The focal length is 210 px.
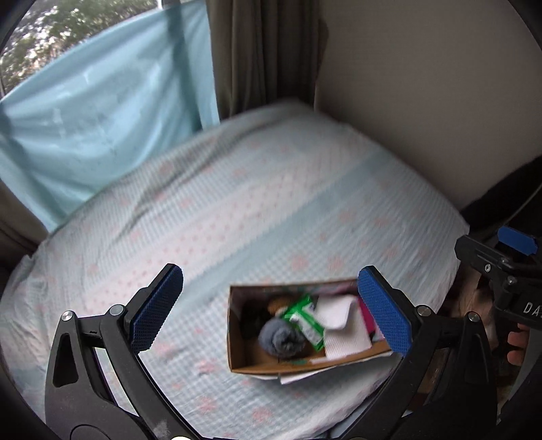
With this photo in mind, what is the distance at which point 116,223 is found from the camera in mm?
559

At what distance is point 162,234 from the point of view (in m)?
0.55

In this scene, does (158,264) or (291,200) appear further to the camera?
(291,200)

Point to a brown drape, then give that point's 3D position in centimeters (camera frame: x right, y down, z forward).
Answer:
[264, 51], at (-3.0, -73.0, 77.6)

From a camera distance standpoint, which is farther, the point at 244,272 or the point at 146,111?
the point at 146,111

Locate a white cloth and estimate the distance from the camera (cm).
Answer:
(340,330), 33.7 cm

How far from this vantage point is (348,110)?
0.95 meters

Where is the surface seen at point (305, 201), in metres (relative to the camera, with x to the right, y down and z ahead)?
(0.101, -0.017, 0.615)

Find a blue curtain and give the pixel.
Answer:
(85, 102)

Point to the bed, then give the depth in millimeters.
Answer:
(237, 203), 613 millimeters

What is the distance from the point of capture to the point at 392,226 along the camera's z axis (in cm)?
55.2

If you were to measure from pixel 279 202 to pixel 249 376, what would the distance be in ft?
1.56

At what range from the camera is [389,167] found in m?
0.71

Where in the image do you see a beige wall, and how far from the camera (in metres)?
[423,85], 0.550 metres

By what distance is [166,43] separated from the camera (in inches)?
23.81

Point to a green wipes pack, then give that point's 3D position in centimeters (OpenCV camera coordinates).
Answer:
(303, 318), at (6.0, 20.5, 34.4)

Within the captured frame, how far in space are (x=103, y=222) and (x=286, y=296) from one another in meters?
0.66

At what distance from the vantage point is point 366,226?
0.56 m

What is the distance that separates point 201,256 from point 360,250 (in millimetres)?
419

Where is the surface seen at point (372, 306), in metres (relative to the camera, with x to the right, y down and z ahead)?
(0.055, 0.053, 0.094)

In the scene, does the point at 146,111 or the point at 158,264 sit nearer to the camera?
the point at 158,264

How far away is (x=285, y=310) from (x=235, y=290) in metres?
0.10

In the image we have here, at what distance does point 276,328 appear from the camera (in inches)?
13.55
